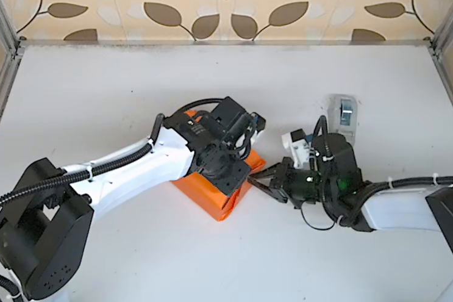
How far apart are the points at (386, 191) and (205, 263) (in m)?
0.43
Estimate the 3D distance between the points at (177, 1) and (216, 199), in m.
0.53
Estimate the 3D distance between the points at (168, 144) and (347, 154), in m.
0.33
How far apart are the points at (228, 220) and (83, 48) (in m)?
0.62
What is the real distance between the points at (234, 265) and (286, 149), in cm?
26.3
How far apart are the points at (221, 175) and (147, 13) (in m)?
0.59
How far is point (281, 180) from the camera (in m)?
0.82
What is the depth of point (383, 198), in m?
0.65
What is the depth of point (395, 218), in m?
0.64
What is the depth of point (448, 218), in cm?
49.9
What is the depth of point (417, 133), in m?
1.04
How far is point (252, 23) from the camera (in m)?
1.21
